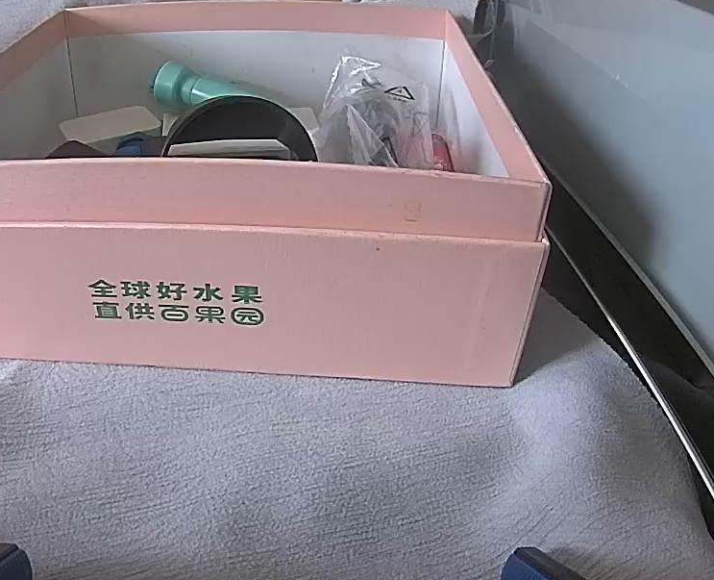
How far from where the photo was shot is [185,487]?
165 mm

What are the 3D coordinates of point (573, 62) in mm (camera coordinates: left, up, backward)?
(-87, 91, -267)

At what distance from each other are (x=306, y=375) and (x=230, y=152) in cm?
6.7

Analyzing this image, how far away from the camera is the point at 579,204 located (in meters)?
0.254

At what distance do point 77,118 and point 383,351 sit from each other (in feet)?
0.726

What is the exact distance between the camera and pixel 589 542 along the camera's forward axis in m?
0.157

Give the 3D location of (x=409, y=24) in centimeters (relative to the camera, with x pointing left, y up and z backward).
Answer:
(-2.8, 12.8, -33.2)

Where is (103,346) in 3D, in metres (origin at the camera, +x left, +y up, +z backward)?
(0.073, -0.016, -0.198)

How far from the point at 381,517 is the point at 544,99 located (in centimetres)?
20.2

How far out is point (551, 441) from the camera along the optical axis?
0.186 meters

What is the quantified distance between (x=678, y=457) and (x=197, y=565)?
0.128 m

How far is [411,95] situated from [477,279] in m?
0.174

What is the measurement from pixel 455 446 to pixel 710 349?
0.251ft

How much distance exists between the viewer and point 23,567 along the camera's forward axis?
0.400 ft

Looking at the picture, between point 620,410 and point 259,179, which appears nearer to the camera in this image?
point 259,179

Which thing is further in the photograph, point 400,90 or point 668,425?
point 400,90

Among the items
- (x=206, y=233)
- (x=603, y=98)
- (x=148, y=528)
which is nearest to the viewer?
(x=148, y=528)

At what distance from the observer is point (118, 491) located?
0.529ft

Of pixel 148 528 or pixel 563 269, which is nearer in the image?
pixel 148 528

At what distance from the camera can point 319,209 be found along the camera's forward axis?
17.8 cm

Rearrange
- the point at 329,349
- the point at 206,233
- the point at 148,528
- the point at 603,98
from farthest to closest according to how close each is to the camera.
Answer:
1. the point at 603,98
2. the point at 329,349
3. the point at 206,233
4. the point at 148,528

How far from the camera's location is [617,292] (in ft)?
0.722

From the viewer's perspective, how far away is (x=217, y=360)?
7.90 inches
